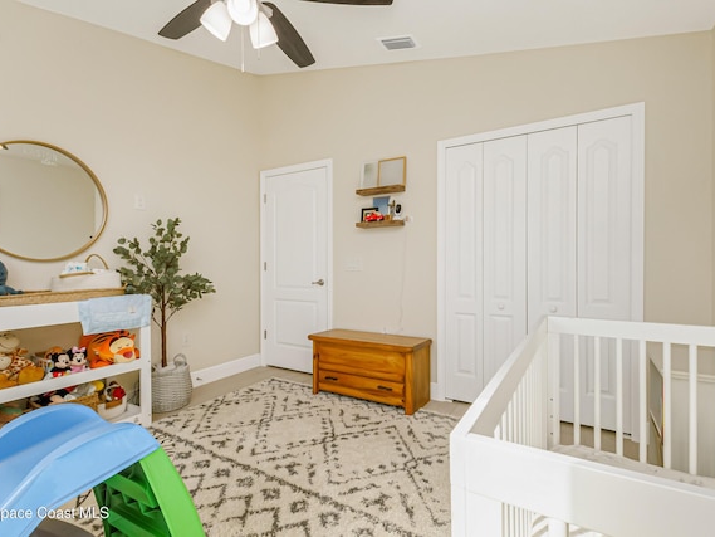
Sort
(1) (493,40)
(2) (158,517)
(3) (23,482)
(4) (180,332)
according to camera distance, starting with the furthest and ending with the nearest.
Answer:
(4) (180,332)
(1) (493,40)
(2) (158,517)
(3) (23,482)

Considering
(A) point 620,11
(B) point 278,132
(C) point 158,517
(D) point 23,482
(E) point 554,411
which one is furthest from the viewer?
(B) point 278,132

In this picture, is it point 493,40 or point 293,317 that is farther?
point 293,317

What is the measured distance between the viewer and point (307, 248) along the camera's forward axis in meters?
3.85

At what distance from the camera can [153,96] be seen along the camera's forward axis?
10.3ft

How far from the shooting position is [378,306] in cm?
347

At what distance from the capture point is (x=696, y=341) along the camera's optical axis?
151cm

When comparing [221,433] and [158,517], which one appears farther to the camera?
[221,433]

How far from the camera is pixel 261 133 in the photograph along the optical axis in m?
4.14

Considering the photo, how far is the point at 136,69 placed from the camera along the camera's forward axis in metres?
3.02

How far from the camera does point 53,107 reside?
2.56m

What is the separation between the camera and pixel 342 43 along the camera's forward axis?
298 centimetres

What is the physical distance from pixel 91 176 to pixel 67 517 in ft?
7.00

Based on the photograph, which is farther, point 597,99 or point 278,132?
point 278,132

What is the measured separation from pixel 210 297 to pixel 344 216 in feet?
4.82

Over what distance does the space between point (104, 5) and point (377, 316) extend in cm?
298

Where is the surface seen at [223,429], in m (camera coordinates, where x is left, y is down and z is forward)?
(0.88, 1.05, 2.55)

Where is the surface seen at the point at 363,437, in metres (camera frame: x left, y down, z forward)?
(-0.04, 1.06, 2.49)

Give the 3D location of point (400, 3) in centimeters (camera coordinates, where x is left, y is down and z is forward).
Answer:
(-25, -157, 234)

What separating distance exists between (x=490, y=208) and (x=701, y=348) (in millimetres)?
1454

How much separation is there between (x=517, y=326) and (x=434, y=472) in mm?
1278

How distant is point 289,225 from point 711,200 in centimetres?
317

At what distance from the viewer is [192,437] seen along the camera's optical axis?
2439 millimetres
